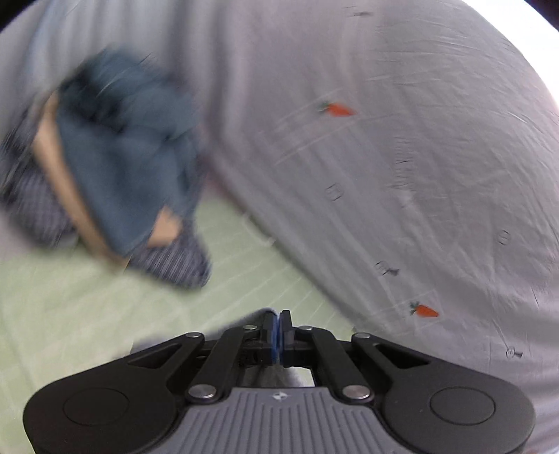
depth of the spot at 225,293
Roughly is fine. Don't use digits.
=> Forty-two centimetres
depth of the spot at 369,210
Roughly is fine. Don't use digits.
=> Fifty centimetres
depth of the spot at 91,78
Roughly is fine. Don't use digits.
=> Twenty-three centimetres
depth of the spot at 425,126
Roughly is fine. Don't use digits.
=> Forty centimetres
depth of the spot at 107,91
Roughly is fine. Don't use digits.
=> Twenty-four centimetres
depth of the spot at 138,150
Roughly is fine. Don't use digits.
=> Thirty centimetres
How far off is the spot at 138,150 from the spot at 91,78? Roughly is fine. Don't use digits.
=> Fourteen centimetres
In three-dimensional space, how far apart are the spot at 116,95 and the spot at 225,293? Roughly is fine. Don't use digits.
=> Thirty-five centimetres
